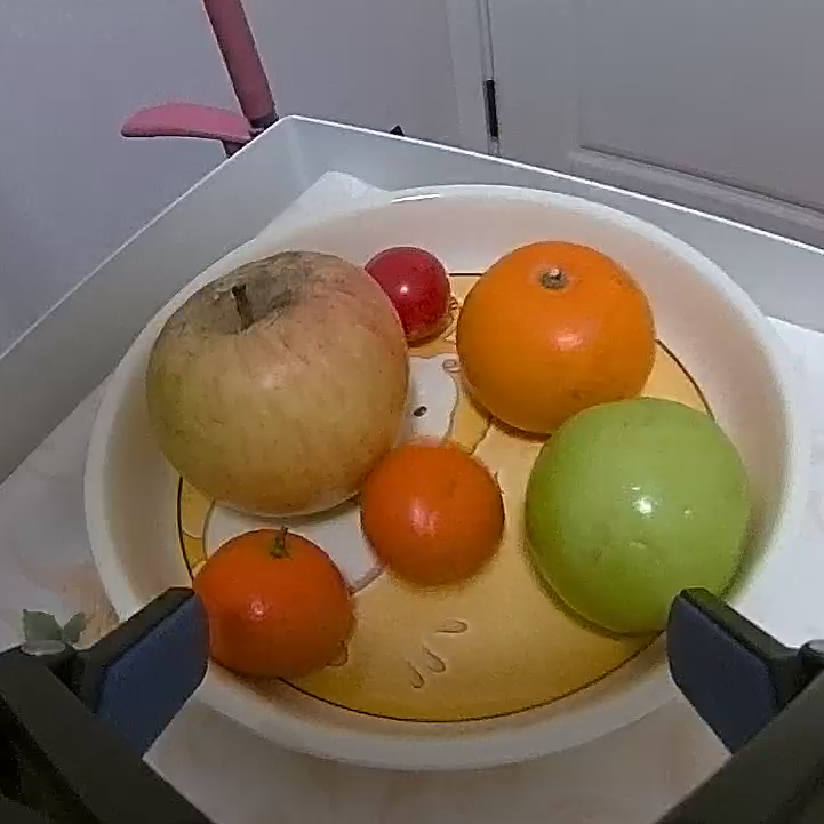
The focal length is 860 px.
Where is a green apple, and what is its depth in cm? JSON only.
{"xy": [639, 488], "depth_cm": 18.3}
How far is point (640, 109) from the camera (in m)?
1.21
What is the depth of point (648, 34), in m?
1.11
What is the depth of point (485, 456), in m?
0.25
